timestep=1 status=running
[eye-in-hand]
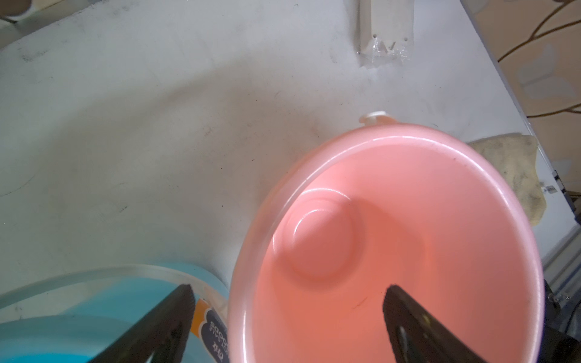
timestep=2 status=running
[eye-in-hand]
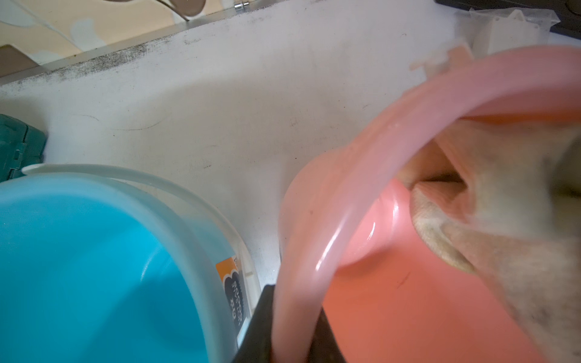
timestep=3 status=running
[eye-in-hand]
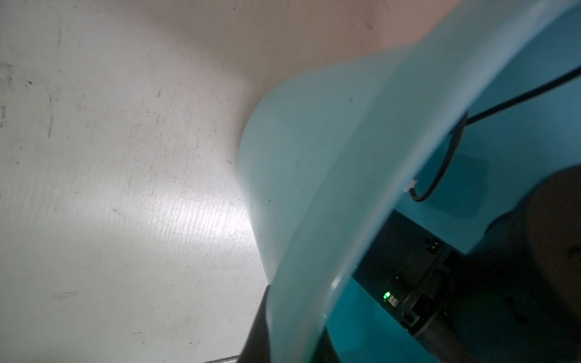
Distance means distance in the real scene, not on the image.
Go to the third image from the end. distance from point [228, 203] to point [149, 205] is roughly 10.2 cm
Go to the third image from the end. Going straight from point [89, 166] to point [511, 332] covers 42.9 cm.
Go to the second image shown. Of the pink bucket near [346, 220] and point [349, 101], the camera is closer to the pink bucket near [346, 220].
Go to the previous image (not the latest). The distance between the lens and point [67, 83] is 33.9 cm.
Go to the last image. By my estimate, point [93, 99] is 15.0 cm from the camera.
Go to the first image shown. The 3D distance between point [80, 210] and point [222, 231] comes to 17.8 cm.
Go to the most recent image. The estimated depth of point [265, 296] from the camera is 7.8 cm.
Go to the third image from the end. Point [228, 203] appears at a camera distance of 28.8 cm.
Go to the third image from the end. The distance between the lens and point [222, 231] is 28.6 cm.
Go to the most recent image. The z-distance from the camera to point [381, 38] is 23.6 cm.
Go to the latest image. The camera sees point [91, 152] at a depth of 16.0 cm.
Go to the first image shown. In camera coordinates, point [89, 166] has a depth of 26.2 cm.
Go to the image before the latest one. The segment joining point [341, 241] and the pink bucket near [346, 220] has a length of 0.6 cm.
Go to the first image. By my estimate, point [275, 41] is 30.6 cm from the camera.
